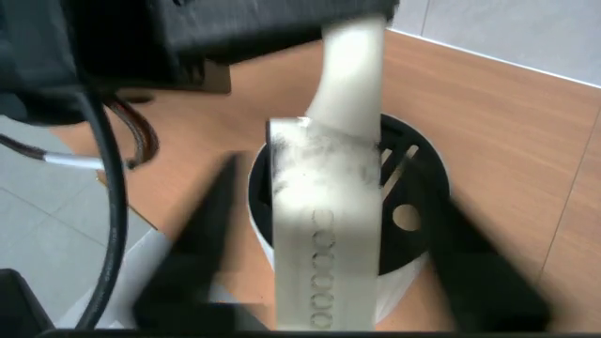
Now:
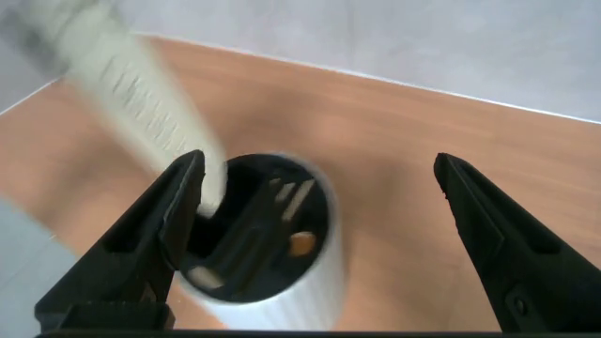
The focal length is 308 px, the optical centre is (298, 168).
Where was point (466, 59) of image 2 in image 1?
[575, 31]
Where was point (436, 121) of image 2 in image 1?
[521, 101]
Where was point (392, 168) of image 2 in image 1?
[468, 148]
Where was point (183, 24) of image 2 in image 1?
out of view
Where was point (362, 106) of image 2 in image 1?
[435, 76]
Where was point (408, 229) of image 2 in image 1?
[484, 216]
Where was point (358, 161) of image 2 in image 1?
[428, 135]
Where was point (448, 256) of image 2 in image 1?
[530, 252]
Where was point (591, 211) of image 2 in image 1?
out of view
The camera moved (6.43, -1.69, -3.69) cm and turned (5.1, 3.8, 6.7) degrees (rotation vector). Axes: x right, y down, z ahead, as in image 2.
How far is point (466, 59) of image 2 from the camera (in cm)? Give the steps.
Match in image 1: (575, 31)
Lens distortion: small
Corrected for the turn = (575, 31) rotated by (-5.1, -3.8, -6.7) degrees = (517, 42)
Parallax in x = 517 - 466 = 51 px
Pixels from centre = 517 - 298 = 219 px
Depth = (focal length · move right - pixels from centre · move ahead) / parallax = (308 · 6.43 - 219 · (-3.69)) / 51 = (1980.44 - (-808.11)) / 51 = 2788.55 / 51 = 54.7 cm
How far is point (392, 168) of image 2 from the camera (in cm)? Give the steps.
Match in image 1: (468, 148)
Lens distortion: small
Corrected for the turn = (468, 148) rotated by (-5.1, -3.8, -6.7) degrees = (440, 158)
Parallax in x = 440 - 392 = 48 px
Pixels from centre = 440 - 298 = 142 px
Depth = (focal length · move right - pixels from centre · move ahead) / parallax = (308 · 6.43 - 142 · (-3.69)) / 48 = (1980.44 - (-523.98)) / 48 = 2504.42 / 48 = 52.2 cm
